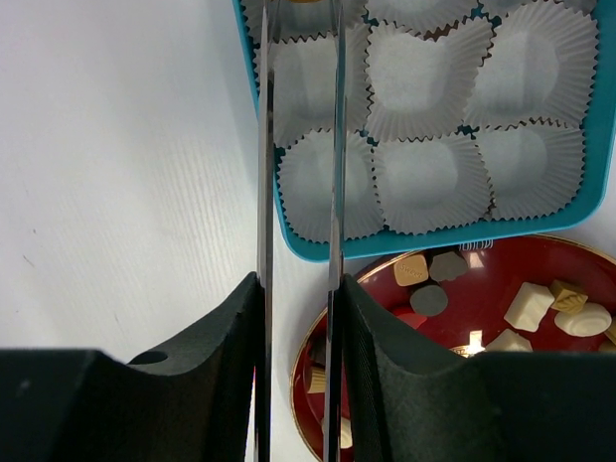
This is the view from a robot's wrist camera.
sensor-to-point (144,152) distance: 0.269 m
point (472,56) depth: 0.215 m
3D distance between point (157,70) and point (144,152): 0.056 m
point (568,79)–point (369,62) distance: 0.116 m
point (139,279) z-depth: 0.312 m
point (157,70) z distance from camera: 0.247 m
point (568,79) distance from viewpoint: 0.223 m
